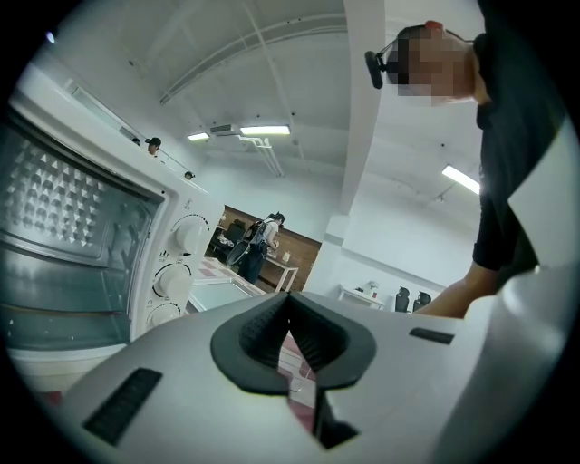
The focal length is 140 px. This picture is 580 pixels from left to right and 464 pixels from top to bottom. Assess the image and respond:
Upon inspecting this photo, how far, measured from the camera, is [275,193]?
366.1cm

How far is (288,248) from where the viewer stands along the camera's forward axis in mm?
3248

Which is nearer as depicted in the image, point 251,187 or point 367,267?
point 367,267

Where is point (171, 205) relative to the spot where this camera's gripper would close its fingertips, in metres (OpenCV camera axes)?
(-0.132, -0.078, 0.010)

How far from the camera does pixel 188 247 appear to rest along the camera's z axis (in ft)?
0.47

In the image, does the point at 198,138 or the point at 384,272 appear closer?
the point at 384,272

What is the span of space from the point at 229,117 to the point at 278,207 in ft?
9.38

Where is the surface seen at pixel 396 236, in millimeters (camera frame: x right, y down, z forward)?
(2342, 189, 2490)

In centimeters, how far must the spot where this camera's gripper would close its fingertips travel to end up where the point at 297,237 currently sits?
314.5

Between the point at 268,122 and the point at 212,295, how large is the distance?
11.807 ft

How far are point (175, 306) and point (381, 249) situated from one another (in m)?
3.22

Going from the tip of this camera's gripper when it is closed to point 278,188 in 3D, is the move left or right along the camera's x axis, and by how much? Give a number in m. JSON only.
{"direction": "left", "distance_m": 0.259}

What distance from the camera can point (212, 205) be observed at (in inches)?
6.57

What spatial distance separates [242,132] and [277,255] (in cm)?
301.2

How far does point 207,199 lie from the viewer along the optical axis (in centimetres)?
15.9

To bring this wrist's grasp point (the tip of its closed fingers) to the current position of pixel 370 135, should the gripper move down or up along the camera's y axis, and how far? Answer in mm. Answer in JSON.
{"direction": "up", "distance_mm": 868}

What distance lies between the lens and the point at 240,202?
391.6 centimetres

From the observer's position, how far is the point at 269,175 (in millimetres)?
3872

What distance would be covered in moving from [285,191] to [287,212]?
60.7 centimetres

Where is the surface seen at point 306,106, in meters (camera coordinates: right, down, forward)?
(0.349, -2.237, 2.002)

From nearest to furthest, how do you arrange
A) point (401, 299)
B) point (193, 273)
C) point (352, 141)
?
point (193, 273) → point (352, 141) → point (401, 299)

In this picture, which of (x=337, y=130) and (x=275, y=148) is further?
(x=275, y=148)

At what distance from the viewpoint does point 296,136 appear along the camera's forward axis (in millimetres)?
2447

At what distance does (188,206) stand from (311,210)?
3240mm

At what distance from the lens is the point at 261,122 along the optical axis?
2821mm

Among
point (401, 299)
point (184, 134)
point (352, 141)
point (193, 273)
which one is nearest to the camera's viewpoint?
point (193, 273)

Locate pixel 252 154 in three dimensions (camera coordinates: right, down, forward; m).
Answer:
(-1.091, -2.283, 3.857)
